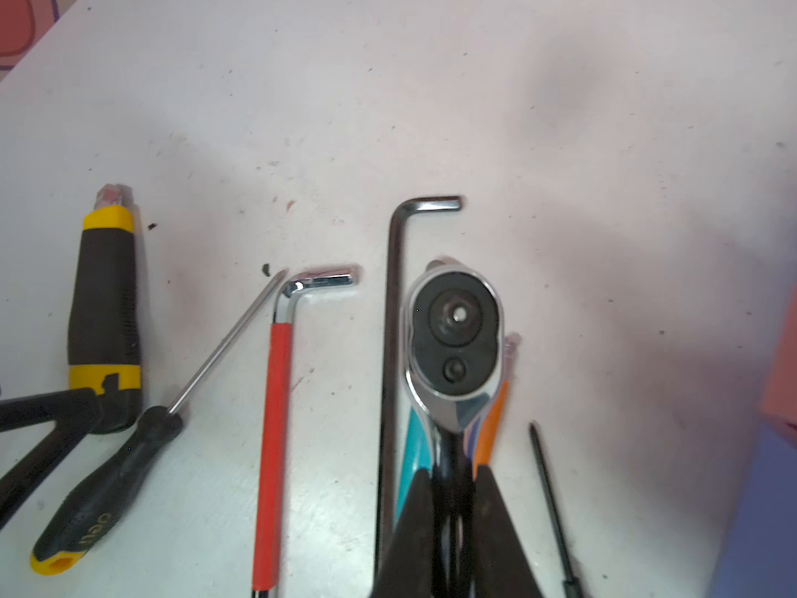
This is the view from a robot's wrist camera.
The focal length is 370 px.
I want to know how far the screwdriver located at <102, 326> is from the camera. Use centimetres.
22.7 cm
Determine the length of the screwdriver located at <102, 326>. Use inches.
6.2 in
